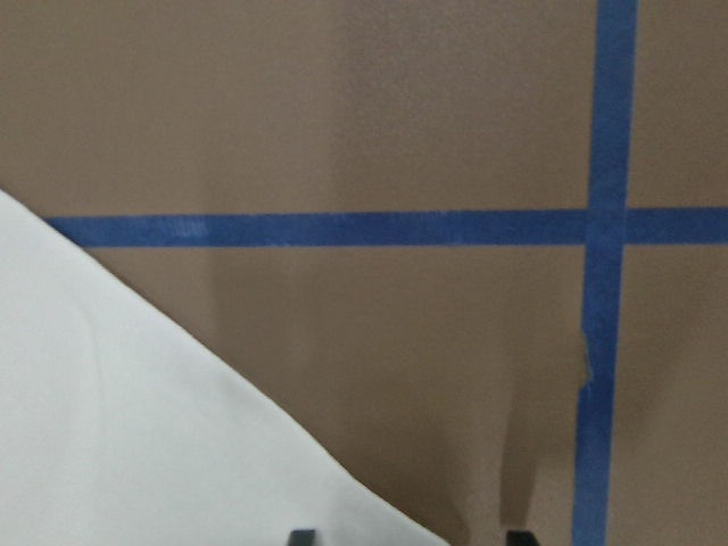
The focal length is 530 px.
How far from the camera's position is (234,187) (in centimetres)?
15.9

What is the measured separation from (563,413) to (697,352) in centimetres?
4.1

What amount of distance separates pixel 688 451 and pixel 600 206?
76 mm

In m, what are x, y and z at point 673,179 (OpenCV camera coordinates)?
(0.083, -0.025, 0.141)

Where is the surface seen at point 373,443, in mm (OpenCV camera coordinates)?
(3, 54, 166)

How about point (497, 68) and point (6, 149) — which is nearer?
point (497, 68)

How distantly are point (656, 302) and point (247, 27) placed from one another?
5.50 inches

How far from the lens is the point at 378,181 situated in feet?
0.50

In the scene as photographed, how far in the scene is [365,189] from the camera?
15.3 cm

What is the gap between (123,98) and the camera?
0.16 meters

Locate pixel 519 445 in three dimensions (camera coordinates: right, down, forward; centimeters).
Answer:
(4.6, 5.2, 15.9)

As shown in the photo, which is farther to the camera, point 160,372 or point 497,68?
point 160,372

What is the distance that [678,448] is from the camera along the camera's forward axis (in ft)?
0.50

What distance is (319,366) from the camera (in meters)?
0.16

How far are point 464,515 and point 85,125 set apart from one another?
169mm

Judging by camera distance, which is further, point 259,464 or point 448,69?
point 259,464

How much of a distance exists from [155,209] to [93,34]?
0.06m

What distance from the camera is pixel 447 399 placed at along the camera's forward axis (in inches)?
6.29

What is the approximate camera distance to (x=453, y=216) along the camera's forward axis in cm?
15.1

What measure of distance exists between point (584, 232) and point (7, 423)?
198mm

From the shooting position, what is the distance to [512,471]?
0.16 meters
